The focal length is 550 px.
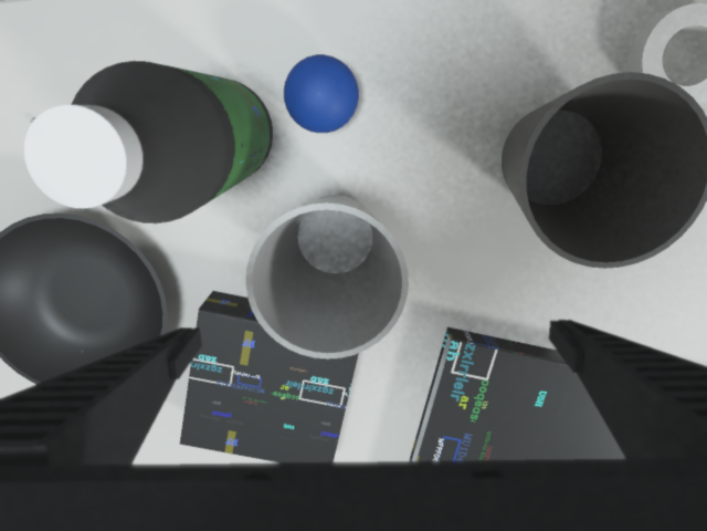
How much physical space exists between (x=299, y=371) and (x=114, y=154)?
21.0 cm

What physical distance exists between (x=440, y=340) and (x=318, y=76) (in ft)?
0.622

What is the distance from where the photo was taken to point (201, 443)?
0.359m

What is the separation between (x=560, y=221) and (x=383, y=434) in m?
0.193

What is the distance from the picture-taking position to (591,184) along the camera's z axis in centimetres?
34.2

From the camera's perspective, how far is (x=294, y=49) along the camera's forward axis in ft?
1.070

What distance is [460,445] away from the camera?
375 mm

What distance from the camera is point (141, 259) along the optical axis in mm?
331

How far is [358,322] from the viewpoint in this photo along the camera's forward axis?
0.291 meters

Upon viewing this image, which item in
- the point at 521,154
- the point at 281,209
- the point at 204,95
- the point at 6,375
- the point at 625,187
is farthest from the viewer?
the point at 6,375

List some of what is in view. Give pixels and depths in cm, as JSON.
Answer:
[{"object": "bottle", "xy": [156, 143], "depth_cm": 18.6}, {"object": "bowl", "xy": [73, 294], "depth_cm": 36.5}, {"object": "ball", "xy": [320, 93], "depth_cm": 29.2}, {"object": "cup", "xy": [327, 279], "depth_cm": 35.0}, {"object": "box", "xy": [261, 391], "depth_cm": 34.8}]

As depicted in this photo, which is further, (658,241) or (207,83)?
(658,241)

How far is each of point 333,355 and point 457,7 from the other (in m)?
0.212

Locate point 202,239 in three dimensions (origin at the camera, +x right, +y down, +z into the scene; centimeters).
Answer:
(-9.8, -1.7, 35.8)

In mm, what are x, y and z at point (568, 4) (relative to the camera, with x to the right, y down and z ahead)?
(124, -150, 318)

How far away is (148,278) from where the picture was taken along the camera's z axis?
13.77 inches

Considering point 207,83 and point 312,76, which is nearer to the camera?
point 207,83

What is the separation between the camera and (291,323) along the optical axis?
11.19 inches
